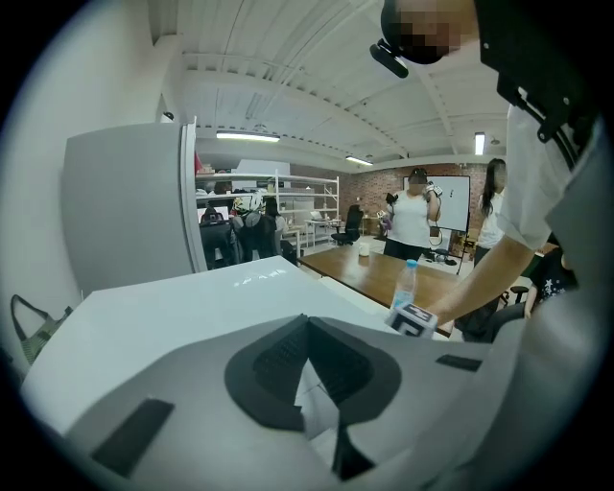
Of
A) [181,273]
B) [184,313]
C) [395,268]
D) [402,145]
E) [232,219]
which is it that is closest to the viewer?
[184,313]

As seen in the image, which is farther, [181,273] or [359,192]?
[359,192]

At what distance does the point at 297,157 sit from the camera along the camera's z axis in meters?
4.057

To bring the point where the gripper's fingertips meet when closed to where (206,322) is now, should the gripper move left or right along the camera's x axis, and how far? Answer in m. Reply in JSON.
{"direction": "left", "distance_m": 0.122}

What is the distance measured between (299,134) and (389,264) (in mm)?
3930

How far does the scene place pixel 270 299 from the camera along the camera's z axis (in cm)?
18.6

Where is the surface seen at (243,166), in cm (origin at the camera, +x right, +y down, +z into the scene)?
(-190.4, -233.5, 392.3)

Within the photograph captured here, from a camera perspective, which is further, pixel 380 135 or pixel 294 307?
pixel 380 135

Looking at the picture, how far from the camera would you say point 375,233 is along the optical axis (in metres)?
5.235

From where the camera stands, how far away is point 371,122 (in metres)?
2.575

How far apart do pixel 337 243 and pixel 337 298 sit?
4074 mm

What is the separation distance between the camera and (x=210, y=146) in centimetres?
279.0

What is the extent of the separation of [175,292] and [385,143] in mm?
4768

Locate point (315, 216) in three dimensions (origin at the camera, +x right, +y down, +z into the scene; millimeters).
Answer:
(272, -748, 4040)

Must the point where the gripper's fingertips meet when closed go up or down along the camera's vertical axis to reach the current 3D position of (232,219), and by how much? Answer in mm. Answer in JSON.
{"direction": "up", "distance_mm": 301}

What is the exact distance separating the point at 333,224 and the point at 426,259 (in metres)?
2.546

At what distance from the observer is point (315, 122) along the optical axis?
8.903ft

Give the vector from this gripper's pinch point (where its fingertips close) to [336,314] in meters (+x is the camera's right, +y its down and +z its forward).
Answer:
(0.028, 0.030, 0.047)

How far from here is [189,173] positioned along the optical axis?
44.4 cm

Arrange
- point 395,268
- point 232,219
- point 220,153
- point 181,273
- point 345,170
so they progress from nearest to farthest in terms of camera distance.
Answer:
point 181,273, point 395,268, point 232,219, point 220,153, point 345,170

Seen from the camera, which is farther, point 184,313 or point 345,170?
point 345,170

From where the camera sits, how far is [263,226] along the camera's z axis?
1590 mm

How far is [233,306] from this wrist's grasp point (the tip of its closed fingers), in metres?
0.122

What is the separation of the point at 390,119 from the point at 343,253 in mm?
3383

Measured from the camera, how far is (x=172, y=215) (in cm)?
44.4

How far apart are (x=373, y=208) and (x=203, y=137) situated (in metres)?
5.635

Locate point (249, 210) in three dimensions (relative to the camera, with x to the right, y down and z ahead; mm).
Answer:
(-565, -327, 1396)
